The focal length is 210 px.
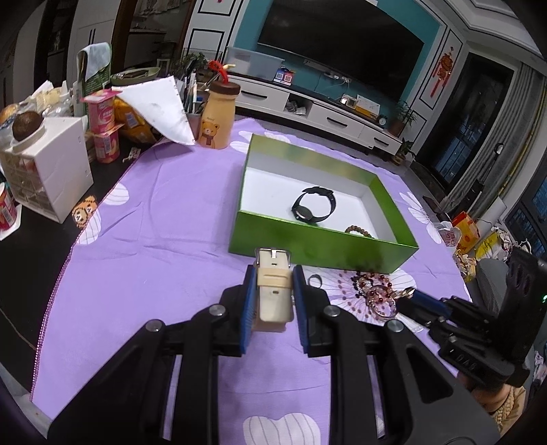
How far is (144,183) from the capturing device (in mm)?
286

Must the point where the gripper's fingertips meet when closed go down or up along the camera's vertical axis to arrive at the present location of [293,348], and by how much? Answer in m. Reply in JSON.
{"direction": "down", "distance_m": 0.107}

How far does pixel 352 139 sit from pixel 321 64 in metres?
0.861

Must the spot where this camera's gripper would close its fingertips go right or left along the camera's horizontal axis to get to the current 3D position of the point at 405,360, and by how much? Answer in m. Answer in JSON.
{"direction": "right", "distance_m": 0.043}

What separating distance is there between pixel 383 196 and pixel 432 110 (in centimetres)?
283.0

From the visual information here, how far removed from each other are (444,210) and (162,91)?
108.93 inches

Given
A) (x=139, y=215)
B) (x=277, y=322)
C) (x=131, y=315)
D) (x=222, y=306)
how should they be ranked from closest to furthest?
(x=222, y=306) < (x=277, y=322) < (x=131, y=315) < (x=139, y=215)

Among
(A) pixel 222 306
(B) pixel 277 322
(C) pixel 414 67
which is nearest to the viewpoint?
(A) pixel 222 306

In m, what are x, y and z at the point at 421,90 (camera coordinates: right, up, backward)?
(1.833, 1.566, -1.760)

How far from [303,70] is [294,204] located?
203.9 centimetres

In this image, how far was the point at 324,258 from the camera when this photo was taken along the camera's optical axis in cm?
26.8

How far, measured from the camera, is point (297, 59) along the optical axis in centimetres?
164.0

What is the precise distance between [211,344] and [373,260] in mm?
276

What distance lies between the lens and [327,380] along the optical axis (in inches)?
6.83

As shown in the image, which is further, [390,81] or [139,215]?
[390,81]

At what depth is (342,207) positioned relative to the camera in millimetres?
406

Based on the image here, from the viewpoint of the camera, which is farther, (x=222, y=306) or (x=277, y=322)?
(x=277, y=322)

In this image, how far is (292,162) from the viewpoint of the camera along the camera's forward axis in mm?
394

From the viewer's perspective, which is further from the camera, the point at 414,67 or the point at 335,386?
the point at 414,67

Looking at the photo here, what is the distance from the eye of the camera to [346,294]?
0.265 meters

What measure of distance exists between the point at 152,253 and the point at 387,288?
334 millimetres

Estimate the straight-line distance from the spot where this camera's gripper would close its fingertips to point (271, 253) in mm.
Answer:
13

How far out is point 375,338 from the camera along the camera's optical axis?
0.066 meters

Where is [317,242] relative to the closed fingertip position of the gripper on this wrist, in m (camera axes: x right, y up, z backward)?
(0.052, 0.004, -0.113)

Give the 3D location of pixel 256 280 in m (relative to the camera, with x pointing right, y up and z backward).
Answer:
(-0.010, -0.037, -0.118)

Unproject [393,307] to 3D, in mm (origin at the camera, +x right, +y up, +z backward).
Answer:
(187, -141, -265)

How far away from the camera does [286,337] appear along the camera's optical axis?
20.1 cm
